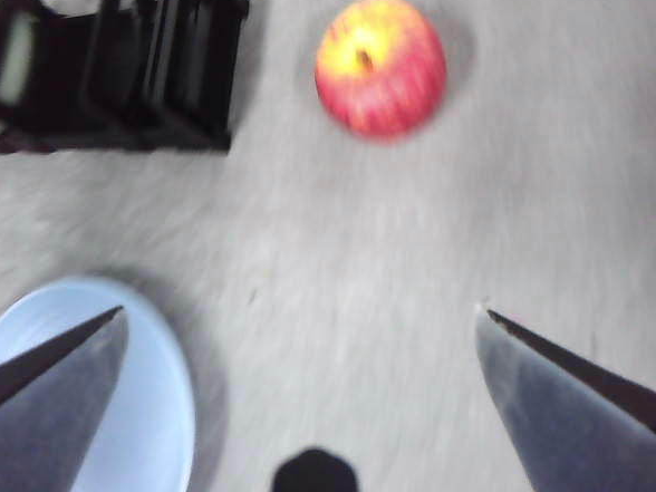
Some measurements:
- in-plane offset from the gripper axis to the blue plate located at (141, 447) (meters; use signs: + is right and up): -0.11, -0.19
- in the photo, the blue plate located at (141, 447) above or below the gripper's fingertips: below
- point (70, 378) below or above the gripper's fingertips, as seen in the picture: below
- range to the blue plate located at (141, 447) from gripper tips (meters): 0.26
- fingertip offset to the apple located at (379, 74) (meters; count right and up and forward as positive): 0.04, 0.05, 0.16
